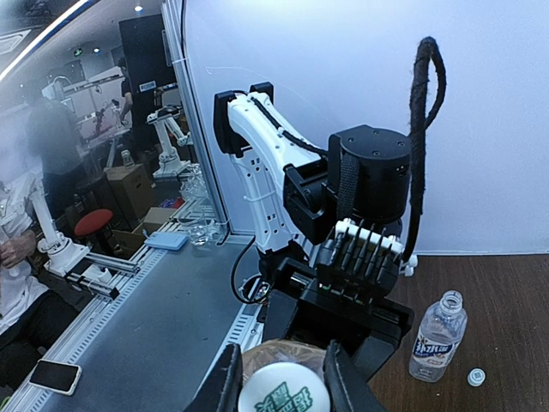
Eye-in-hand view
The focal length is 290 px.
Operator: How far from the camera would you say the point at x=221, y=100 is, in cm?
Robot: 39.6 centimetres.
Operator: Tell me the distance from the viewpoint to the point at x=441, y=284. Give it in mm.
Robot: 562 millimetres.
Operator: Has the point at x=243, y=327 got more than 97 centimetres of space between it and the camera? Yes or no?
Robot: No.
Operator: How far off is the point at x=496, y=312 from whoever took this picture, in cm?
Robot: 45.5 centimetres.
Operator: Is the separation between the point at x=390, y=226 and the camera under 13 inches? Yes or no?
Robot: Yes.
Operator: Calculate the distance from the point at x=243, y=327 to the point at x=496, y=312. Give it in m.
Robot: 0.537 metres.
